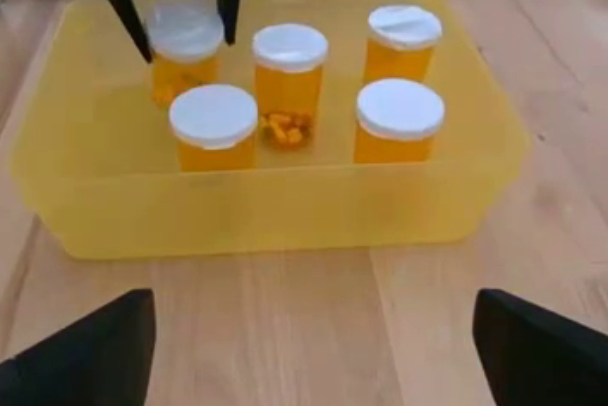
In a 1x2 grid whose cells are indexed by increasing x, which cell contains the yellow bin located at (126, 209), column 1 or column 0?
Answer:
column 0
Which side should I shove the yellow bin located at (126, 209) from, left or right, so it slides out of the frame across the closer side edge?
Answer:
right
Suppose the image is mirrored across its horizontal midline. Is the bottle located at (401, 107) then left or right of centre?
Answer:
right
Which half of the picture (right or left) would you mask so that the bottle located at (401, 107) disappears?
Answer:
right
